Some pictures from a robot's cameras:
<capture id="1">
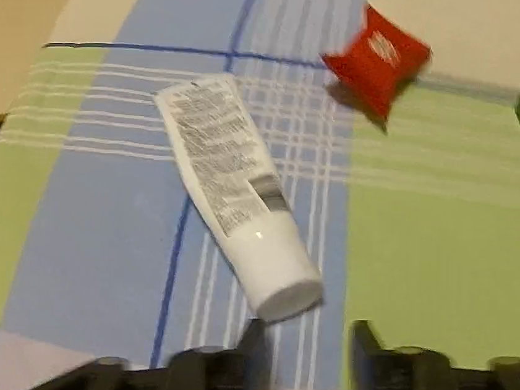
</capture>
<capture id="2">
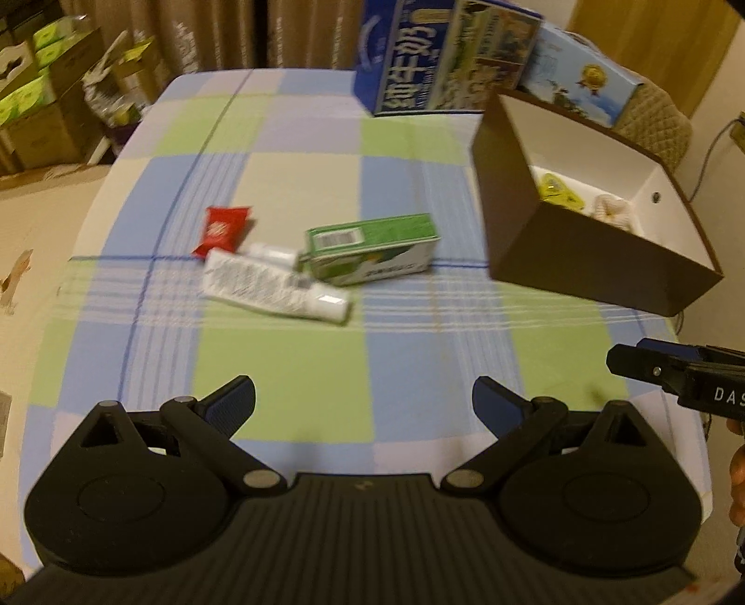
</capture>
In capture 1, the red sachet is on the right.
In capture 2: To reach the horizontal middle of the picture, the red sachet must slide right.
